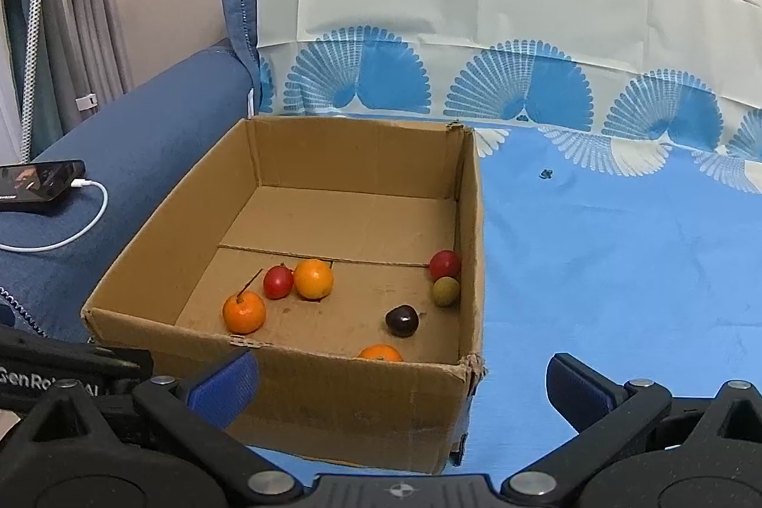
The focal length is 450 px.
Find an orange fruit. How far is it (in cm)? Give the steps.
Location: (313, 274)
Opposite edges: (313, 258), (313, 300)
Apparent size = 300 - 258 = 42 px
Actual size: about 4.0 cm
Distance = focal length * actual size / apparent size = 450 * 4.0 / 42 = 42.9 cm
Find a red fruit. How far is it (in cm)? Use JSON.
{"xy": [277, 283], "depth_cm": 41.7}
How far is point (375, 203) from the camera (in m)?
0.555
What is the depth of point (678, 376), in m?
0.367
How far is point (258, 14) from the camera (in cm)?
71.3
